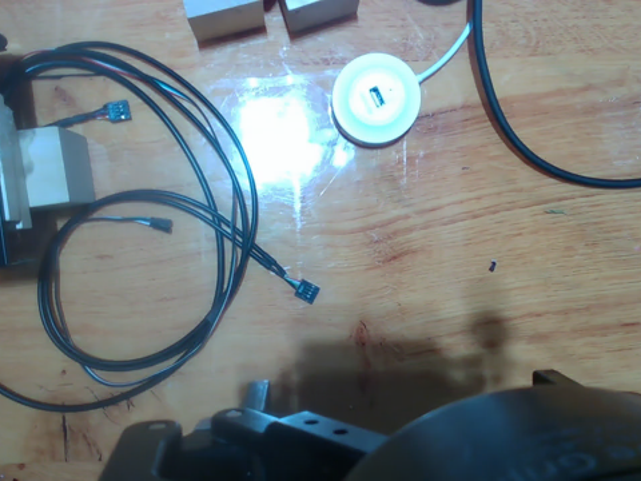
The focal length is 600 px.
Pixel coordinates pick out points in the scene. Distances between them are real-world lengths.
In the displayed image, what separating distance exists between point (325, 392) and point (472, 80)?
0.241m

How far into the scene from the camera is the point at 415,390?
1.411 ft

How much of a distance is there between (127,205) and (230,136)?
3.42 inches

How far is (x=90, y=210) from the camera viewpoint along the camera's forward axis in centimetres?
41.8

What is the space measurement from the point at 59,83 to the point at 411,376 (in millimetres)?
322

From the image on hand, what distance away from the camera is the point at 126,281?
42.1 centimetres

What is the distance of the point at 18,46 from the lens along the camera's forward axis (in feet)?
1.362

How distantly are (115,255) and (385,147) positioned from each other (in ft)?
0.672

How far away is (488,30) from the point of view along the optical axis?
0.428 metres

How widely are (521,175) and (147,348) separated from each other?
0.950ft

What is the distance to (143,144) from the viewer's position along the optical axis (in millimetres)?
420

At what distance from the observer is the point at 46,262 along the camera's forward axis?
0.415 metres

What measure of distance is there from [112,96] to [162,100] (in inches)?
1.36

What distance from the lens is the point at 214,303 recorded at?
419 millimetres

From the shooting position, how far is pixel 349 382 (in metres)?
0.428

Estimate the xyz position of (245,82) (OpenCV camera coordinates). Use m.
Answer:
(-0.053, -0.111, 0.422)

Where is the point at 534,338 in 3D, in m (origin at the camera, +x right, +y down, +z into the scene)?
(0.150, 0.069, 0.433)

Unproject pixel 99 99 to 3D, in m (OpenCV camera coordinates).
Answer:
(-0.155, -0.099, 0.418)
